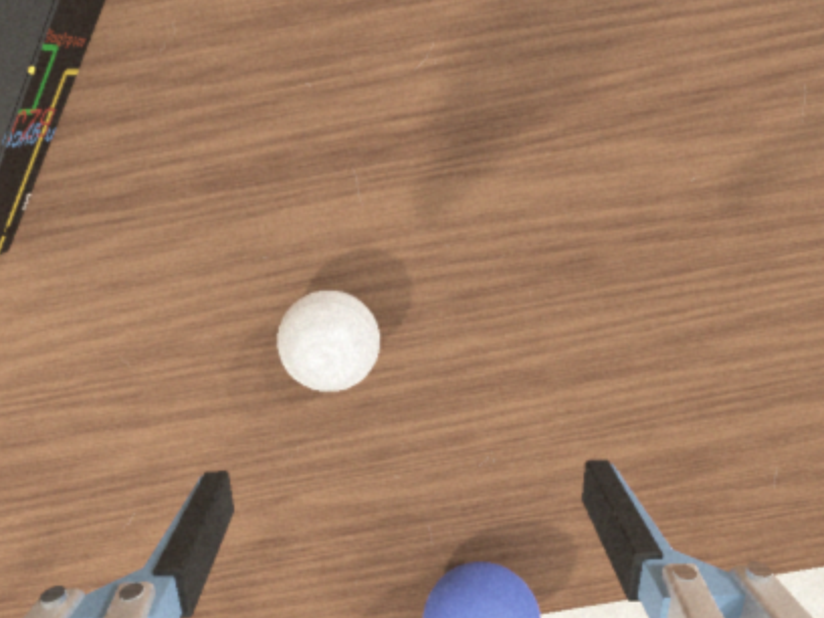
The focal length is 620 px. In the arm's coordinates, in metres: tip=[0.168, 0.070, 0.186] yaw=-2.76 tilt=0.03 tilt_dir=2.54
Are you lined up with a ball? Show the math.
Ball: at (328, 340)
Where the gripper would land: (400, 335)
Gap right in the picture ≈ -0.027 m
Gap up in the picture ≈ 0.014 m
Picture right, in the arm's axes = (cos(yaw), sin(yaw)) = (cos(-2.76), sin(-2.76)) = (-0.928, -0.372)
Picture up, in the arm's axes = (-sin(yaw), cos(yaw)) = (0.372, -0.928)
Move = gap right × picture right + gap up × picture up = -0.027 × (-0.928, -0.372) + 0.014 × (0.372, -0.928) = (0.030, -0.003) m
New position = tip + move = (0.168, 0.070) + (0.030, -0.003) = (0.198, 0.067) m
Distance to move = √(0.030² + (-0.003)²) = 0.030 m
Lined up (within 0.02 m)? 0.030 ≥ 0.02, so no
